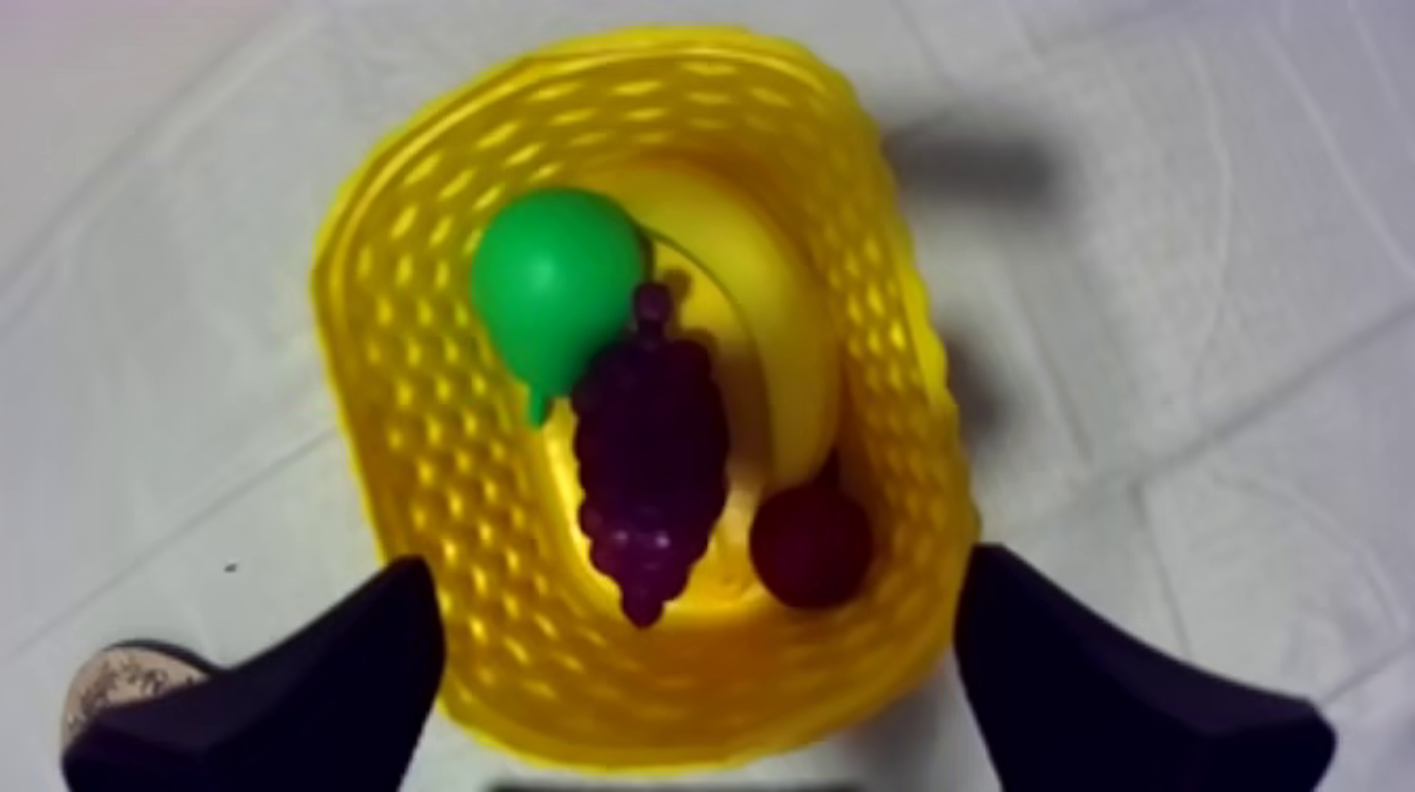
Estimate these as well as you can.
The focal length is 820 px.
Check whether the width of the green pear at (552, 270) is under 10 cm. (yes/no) Yes
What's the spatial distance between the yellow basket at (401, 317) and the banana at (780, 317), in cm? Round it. 13 cm
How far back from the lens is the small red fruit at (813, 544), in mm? 283 mm
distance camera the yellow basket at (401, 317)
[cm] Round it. 26 cm
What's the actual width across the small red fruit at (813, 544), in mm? 44 mm
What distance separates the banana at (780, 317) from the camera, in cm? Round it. 28 cm
